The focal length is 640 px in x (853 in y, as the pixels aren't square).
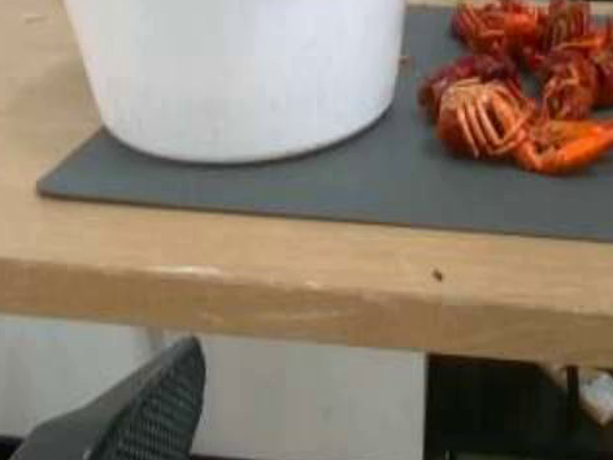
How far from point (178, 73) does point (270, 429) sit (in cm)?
95.0

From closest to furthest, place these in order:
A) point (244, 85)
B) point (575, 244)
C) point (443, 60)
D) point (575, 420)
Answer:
1. point (575, 244)
2. point (244, 85)
3. point (443, 60)
4. point (575, 420)

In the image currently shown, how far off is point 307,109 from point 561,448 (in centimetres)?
101.6

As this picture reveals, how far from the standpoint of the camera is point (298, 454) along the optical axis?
4.066 ft

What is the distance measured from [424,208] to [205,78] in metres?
0.125

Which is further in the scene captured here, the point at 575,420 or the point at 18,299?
the point at 575,420

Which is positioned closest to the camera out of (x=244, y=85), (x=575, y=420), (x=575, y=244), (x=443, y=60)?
(x=575, y=244)

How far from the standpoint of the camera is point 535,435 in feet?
3.931

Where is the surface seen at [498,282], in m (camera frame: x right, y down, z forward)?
(0.086, 0.017, 0.276)

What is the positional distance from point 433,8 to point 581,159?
0.338m

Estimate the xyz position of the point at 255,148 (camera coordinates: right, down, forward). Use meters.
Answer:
(-0.027, -0.034, 0.366)

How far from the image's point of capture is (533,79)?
0.464 metres

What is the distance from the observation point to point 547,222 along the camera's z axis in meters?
0.307

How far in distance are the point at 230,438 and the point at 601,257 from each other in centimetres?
106.5

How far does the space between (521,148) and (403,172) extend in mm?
69

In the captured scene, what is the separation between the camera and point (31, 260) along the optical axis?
1.067ft

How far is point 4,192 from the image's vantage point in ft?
1.239

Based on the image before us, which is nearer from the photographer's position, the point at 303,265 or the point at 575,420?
the point at 303,265

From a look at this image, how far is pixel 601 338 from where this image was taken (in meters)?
0.259

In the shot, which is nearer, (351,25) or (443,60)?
(351,25)

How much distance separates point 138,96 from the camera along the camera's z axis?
370mm

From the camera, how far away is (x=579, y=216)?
1.013ft

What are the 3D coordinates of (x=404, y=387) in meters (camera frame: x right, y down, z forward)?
(0.178, 0.214, 1.127)
